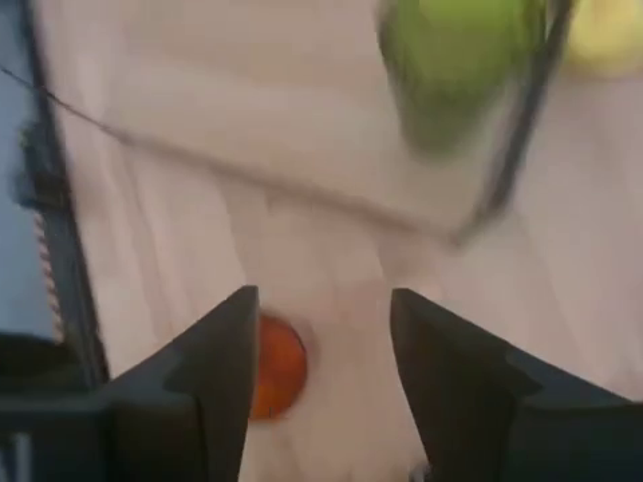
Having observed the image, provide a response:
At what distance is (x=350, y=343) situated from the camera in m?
0.436

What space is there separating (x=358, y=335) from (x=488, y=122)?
0.236m

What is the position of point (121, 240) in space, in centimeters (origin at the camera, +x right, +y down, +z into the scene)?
(-23.4, -0.1, 49.5)

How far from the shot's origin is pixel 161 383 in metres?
0.061

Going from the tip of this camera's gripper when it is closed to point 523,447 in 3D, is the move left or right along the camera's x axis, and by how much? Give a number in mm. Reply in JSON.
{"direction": "right", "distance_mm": 25}

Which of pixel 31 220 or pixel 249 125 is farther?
pixel 31 220

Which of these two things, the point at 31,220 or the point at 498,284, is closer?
the point at 498,284

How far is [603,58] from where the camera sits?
43.2cm

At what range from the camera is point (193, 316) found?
0.468 m

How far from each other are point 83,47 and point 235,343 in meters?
0.603

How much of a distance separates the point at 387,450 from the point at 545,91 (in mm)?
375

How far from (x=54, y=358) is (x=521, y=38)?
0.548 meters

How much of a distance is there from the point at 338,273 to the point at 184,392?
389 mm

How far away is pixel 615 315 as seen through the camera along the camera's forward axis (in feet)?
1.321

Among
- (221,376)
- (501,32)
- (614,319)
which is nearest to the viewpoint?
(221,376)

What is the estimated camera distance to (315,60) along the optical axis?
0.444m

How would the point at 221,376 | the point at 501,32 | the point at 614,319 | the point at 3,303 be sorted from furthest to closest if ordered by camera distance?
the point at 3,303 → the point at 614,319 → the point at 501,32 → the point at 221,376

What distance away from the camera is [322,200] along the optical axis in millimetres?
458

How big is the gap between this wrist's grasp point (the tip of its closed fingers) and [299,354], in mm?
333

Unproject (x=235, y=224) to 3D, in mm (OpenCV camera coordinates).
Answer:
(-95, -18, 472)

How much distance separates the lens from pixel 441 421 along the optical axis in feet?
0.272

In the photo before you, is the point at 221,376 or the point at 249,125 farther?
the point at 249,125

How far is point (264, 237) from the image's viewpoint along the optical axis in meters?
0.464

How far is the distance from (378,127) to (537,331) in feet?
0.783

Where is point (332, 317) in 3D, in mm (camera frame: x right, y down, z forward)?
(10, 77, 442)

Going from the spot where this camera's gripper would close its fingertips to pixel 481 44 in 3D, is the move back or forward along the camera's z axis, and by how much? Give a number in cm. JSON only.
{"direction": "forward", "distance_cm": 16.8}

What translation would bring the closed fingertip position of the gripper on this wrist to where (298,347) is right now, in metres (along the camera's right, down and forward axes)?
(-0.026, 0.086, 0.321)
